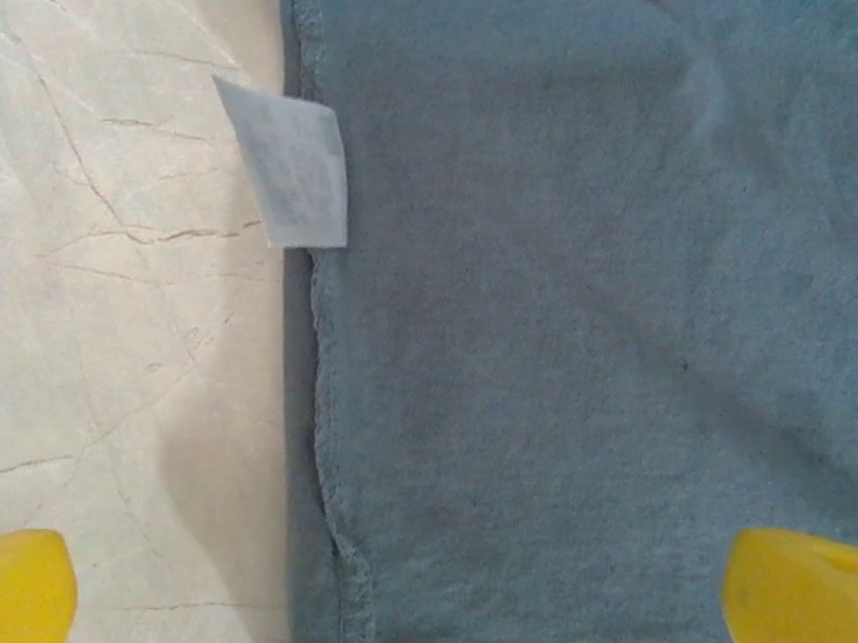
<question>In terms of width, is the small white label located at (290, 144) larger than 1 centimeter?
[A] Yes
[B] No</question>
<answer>[A]</answer>
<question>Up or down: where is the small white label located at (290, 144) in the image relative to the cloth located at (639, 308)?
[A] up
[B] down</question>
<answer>[A]</answer>
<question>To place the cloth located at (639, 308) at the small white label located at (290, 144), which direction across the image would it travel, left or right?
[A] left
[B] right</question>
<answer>[A]</answer>
